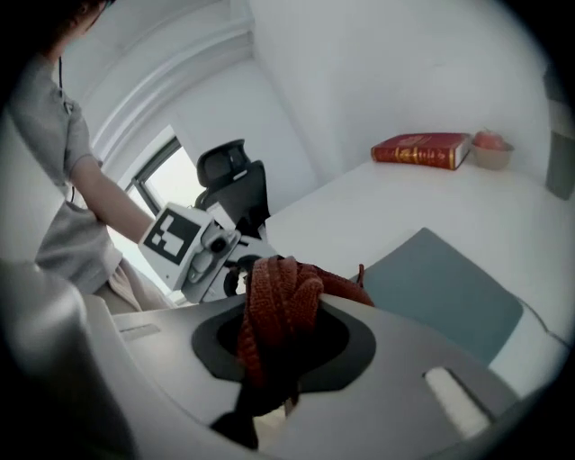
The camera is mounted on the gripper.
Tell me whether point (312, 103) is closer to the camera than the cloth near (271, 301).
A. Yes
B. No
B. No
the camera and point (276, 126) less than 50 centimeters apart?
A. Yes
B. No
B. No
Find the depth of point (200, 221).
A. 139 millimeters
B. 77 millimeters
A. 139 millimeters
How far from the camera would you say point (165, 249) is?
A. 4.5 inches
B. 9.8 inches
A. 4.5 inches
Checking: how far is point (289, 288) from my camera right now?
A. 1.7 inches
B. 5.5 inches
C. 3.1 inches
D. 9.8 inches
C. 3.1 inches
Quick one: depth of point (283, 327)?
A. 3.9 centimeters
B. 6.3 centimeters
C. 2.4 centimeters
B. 6.3 centimeters
